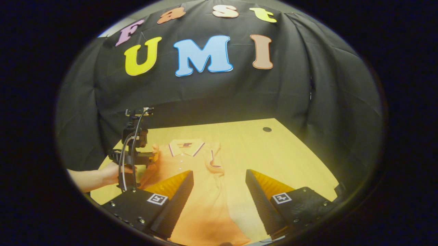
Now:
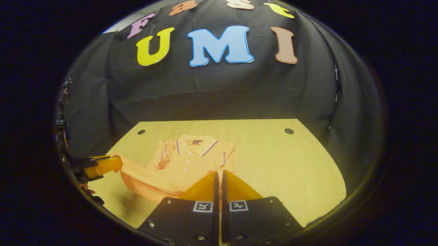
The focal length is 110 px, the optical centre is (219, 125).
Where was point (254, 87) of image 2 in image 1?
[233, 93]
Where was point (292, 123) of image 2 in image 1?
[269, 122]
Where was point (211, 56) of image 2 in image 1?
[195, 67]
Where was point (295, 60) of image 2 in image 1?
[270, 66]
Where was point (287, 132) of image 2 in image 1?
[266, 130]
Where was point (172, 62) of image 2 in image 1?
[159, 72]
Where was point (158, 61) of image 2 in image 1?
[146, 71]
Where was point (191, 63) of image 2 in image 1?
[177, 73]
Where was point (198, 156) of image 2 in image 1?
[190, 156]
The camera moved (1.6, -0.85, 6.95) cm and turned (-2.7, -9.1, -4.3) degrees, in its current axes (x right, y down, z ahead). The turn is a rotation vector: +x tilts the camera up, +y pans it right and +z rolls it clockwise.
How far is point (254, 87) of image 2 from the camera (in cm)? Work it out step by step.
Match in image 1: (233, 93)
Lens distortion: too large to triangulate
Depth ≈ 54.7 cm
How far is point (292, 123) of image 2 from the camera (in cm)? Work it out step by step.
Match in image 1: (269, 122)
Lens distortion: too large to triangulate
Depth ≈ 54.7 cm
